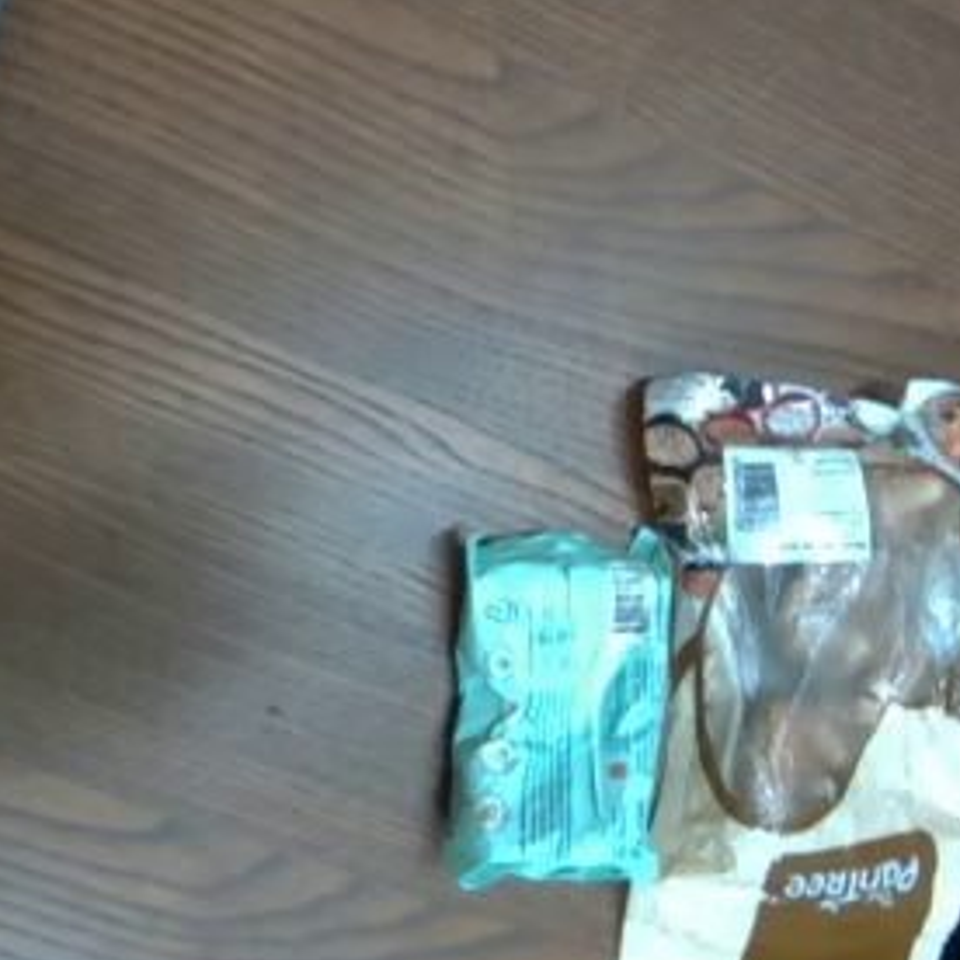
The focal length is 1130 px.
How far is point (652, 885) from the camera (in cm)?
40.0
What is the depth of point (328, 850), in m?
0.40
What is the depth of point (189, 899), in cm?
38.7
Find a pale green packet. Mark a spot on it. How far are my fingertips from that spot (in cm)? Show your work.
Where the fingertips would meet: at (396, 929), depth ≈ 9.5 cm
Pale green packet: at (568, 596), depth ≈ 38.2 cm
Ahead = object depth − fingertip depth = 38.2 − 9.5 = 28.7 cm
Right of the fingertips ≈ 5.5 cm
Down from the fingertips ≈ -1.1 cm
Total distance = √(ahead² + right² + down²) = √(28.7² + 5.5² + (-1.1)²) = 29.2 cm
